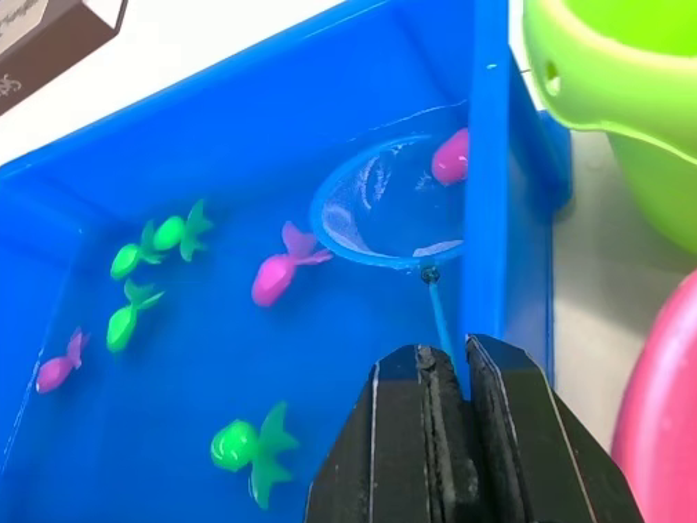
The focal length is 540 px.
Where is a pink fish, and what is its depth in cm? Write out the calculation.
Pixel: (57, 369)
Endpoints: (37, 390), (88, 336)
Span in the image = √((88 − 37)² + (390 − 336)²) = 74 px
Real span ≈ 3.8 cm
Depth = focal length × real span / span in the image = 540 × 3.8 / 74 = 27.7 cm
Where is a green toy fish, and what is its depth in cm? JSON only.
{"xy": [180, 233], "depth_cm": 28.0}
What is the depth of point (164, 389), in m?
0.251
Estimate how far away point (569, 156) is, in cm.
20.3
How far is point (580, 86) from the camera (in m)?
0.124
